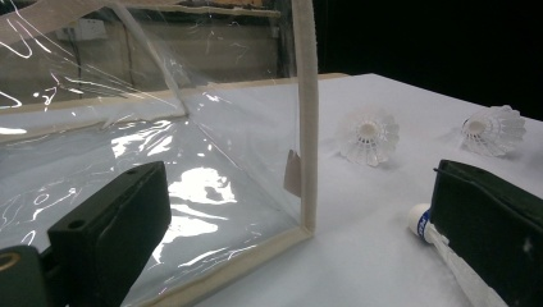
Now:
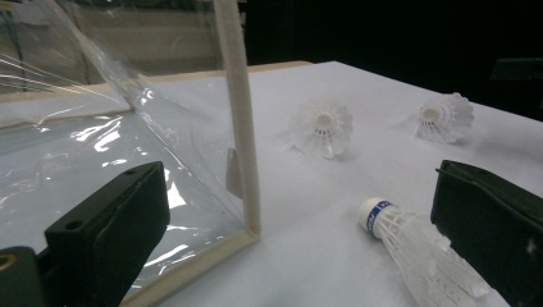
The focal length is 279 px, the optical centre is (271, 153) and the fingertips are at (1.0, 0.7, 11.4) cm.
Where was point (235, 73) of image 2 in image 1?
[306, 81]
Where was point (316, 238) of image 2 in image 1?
[367, 239]
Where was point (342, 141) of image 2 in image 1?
[386, 150]
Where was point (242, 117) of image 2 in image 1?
[309, 120]
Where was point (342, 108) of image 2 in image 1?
[388, 117]
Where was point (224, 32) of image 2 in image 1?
[300, 45]
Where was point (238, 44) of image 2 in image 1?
[312, 55]
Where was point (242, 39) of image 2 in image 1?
[316, 51]
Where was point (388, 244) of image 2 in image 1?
[441, 249]
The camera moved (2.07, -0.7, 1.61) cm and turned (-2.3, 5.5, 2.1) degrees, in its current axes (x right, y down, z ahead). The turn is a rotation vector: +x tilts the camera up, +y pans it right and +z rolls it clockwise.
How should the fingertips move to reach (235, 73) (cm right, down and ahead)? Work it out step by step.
Same point in image 1: (306, 81)
Lens distortion: small
Without the rotation = (306, 81) rotated by (2.3, -5.5, -2.1) degrees = (276, 69)
Disparity in x = 276 - 235 = 41 px
Pixels from centre = 276 - 271 = 5 px
Depth = (focal length * move right - pixels from centre * move ahead) / disparity = (279 * 2.07 - 5 * 1.61) / 41 = (577.53 - 8.05) / 41 = 569.48 / 41 = 13.9 cm
Right of the camera = (x - centre x) * depth / focal length = (235 - 271) * 13.9 / 279 = -1.8 cm
Down from the camera = (y - centre y) * depth / focal length = (73 - 153) * 13.9 / 279 = -4.0 cm
Offset = (right, down, depth) - fingertips = (-1.8, -4.0, 13.9) - (1.0, 0.7, 11.4) = (-2.8, -4.7, 2.5) cm
Between the fingers? no
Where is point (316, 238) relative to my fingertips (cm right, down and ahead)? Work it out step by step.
Same point in image 1: (367, 239)
Lens distortion: small
Without the rotation = (367, 239) rotated by (2.3, -5.5, -2.1) degrees = (340, 222)
Disparity in x = 340 - 316 = 24 px
Pixels from centre = 340 - 271 = 69 px
Depth = (focal length * move right - pixels from centre * move ahead) / disparity = (279 * 2.07 - 69 * 1.61) / 24 = (577.53 - 111.09) / 24 = 466.44 / 24 = 19.4 cm
Right of the camera = (x - centre x) * depth / focal length = (316 - 271) * 19.4 / 279 = 3.1 cm
Down from the camera = (y - centre y) * depth / focal length = (238 - 153) * 19.4 / 279 = 5.9 cm
Offset = (right, down, depth) - fingertips = (3.1, 5.9, 19.4) - (1.0, 0.7, 11.4) = (2.1, 5.2, 8.0) cm
Between the fingers? no
